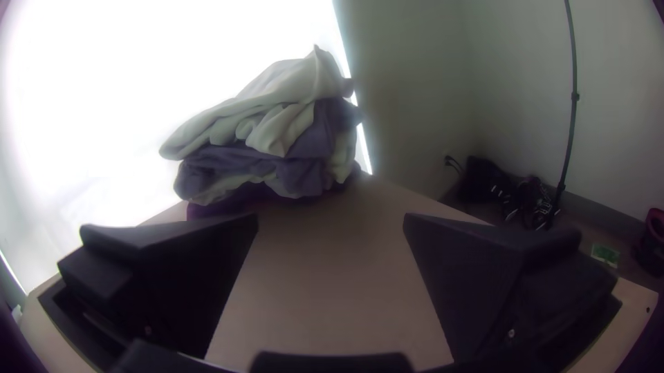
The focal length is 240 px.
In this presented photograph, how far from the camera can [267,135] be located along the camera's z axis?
0.253 metres

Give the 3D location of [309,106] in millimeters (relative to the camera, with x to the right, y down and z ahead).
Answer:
(-28, -62, 281)

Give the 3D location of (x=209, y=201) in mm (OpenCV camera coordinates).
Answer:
(-193, 68, 334)

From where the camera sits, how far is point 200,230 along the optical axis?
61mm

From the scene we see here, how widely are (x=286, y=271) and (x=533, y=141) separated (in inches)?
60.61

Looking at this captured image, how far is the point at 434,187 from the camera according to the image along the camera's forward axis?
1.303 meters

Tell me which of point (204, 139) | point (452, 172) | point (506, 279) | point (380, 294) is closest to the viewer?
point (506, 279)

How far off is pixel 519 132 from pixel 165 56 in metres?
1.778

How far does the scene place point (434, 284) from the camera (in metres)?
0.076

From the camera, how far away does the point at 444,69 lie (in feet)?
3.563

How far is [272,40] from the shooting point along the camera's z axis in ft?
2.209

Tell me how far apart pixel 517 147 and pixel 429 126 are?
0.709 m

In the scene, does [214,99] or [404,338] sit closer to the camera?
[404,338]

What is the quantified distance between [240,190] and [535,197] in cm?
156.9

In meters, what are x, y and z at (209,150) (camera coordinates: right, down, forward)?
(-0.165, -0.010, 0.288)

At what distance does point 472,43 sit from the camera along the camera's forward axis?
1.116 meters

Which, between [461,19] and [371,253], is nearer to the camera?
[371,253]

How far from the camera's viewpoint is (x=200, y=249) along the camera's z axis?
2.39 inches

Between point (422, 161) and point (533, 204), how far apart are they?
825 mm

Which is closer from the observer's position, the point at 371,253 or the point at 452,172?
the point at 371,253

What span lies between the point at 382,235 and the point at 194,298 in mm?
220

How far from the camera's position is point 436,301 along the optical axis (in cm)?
7.4

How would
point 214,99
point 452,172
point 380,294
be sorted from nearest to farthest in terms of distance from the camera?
point 380,294
point 214,99
point 452,172
